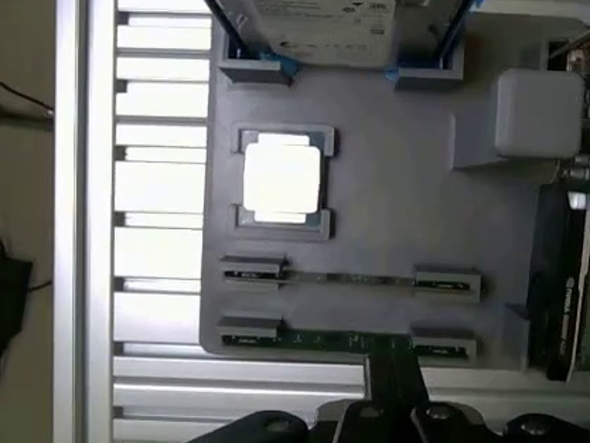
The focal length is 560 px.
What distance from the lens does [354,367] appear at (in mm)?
335

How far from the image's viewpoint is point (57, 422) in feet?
1.17

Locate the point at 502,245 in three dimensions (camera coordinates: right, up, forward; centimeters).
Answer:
(12.0, -1.4, 31.2)

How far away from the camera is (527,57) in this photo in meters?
0.30

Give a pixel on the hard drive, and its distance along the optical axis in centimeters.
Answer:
[321, 16], 23.1 centimeters

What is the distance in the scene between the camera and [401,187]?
31.8cm

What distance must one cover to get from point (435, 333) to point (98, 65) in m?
0.25

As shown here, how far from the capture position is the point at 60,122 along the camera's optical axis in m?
0.34

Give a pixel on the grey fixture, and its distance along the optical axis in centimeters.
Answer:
[364,221], 32.2 centimeters

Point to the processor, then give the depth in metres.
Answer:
[283, 177], 0.312 metres

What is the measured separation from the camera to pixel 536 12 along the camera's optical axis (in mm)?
310

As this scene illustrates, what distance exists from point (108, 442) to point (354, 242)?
0.20m

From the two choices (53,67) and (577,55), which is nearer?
(577,55)

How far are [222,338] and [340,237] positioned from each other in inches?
3.42

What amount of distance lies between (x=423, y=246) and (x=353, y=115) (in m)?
0.09

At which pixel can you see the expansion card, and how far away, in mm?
(575, 278), 240 mm

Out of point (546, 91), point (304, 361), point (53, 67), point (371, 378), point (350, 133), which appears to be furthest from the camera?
point (53, 67)

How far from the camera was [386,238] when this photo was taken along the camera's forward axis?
320 millimetres

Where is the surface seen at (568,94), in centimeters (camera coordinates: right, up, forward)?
(9.0, 4.2, 17.5)

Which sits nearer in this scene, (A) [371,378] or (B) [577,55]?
(A) [371,378]

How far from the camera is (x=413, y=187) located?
31.7cm
